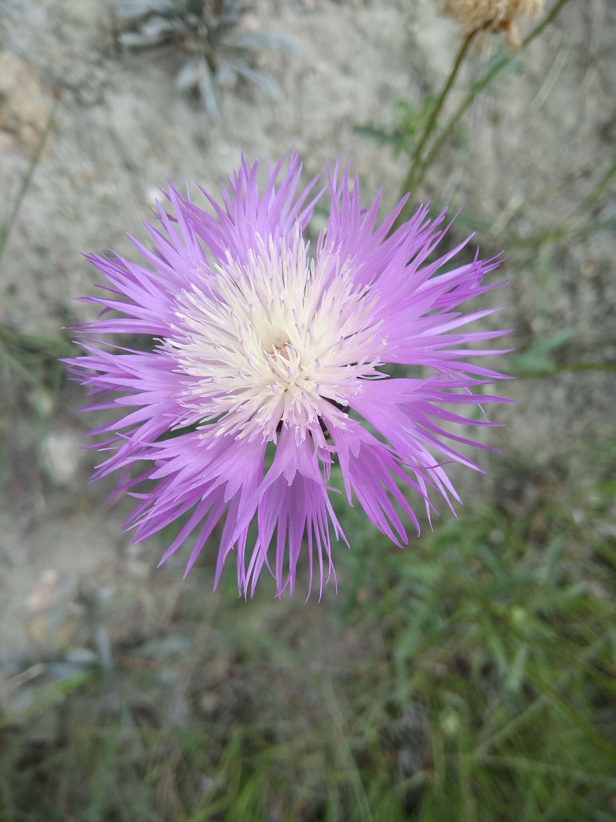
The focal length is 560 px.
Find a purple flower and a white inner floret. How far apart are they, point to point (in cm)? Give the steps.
Purple flower: at (284, 369), depth ≈ 7.0 cm
White inner floret: at (275, 342), depth ≈ 7.6 cm
Offset in the image plane ≈ 0.4 cm
Depth offset = 7.6 - 7.0 = 0.6 cm
Total distance = √(offset in the image plane² + depth offset²) = √(0.4² + 0.6²) = 0.7 cm
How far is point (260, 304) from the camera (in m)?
0.07
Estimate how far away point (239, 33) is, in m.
0.10
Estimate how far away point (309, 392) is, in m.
0.07
